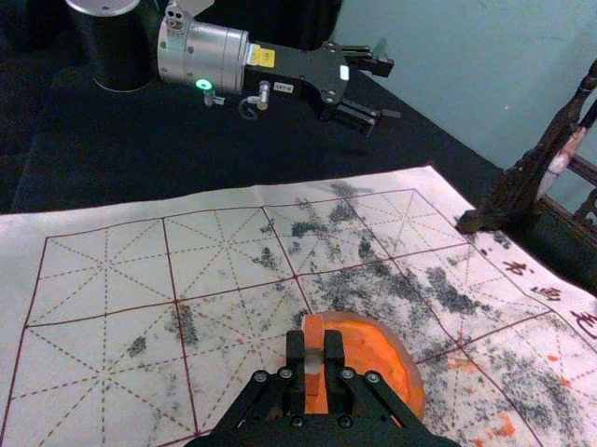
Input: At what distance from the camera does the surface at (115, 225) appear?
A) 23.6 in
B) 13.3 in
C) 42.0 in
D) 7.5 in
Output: B) 13.3 in
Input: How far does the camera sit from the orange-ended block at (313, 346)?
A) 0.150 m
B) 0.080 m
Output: A) 0.150 m
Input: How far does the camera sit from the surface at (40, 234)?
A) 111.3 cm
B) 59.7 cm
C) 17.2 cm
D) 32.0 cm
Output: D) 32.0 cm
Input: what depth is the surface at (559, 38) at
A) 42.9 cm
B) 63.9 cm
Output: A) 42.9 cm
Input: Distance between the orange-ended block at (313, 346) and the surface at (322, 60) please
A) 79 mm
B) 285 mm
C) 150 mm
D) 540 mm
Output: B) 285 mm
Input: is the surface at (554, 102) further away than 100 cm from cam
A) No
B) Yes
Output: A) No
